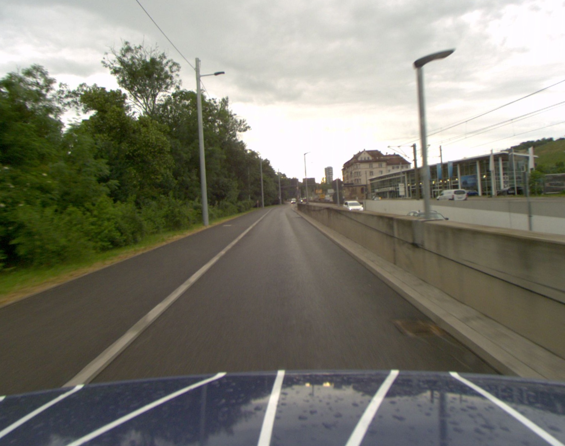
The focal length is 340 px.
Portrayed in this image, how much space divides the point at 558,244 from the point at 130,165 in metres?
23.9

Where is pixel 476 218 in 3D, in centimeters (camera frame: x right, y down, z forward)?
(1168, -34, 2028)

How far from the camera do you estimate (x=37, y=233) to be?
8713mm

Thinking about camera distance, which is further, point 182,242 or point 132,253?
point 182,242

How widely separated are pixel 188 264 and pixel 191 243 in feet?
15.0

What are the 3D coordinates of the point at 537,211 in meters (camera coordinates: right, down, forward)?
(11.62, -0.58, 15.27)

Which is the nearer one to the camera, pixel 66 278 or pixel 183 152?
pixel 66 278

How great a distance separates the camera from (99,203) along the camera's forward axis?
1393 cm

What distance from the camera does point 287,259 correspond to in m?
9.43

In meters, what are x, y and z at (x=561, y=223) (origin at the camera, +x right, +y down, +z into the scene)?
(11.65, 0.02, 14.04)

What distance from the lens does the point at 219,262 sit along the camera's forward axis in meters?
9.24

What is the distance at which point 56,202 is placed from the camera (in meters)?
13.1

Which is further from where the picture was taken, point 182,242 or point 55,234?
point 182,242

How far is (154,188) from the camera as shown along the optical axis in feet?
85.8

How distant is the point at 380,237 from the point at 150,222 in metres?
13.2

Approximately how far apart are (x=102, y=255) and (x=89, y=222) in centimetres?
128

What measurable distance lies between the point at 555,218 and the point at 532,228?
1361 millimetres

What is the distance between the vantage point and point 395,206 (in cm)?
3459

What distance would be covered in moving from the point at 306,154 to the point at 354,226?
21235 mm

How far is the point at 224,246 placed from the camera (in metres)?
12.2

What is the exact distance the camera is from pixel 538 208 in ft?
50.0

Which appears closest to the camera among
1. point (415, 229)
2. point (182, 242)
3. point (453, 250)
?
point (453, 250)

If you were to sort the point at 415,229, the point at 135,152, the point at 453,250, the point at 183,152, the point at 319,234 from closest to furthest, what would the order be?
the point at 453,250, the point at 415,229, the point at 319,234, the point at 135,152, the point at 183,152
